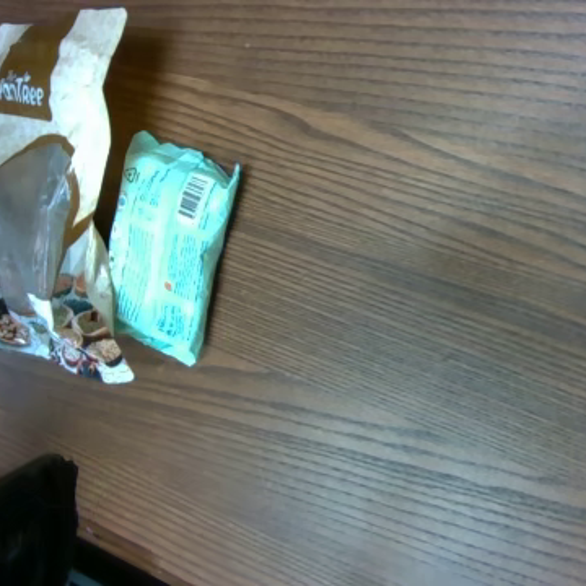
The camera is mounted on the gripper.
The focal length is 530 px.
Could you tell me how long the teal packet near <176, 188> is in the real world? Reply in plain English.
12.4 centimetres end to end.
Judging by the image, how wide do you think the teal packet near <176, 188> is? Reply in plain English.
The teal packet near <176, 188>: about 7.0 centimetres.
For this image, determine the depth of the teal packet near <176, 188>. Reply in plain English.
Depth: 30.8 centimetres.
Estimate the camera's range to the tan PanTree snack bag. Reply in plain English.
30.0 centimetres, roughly.
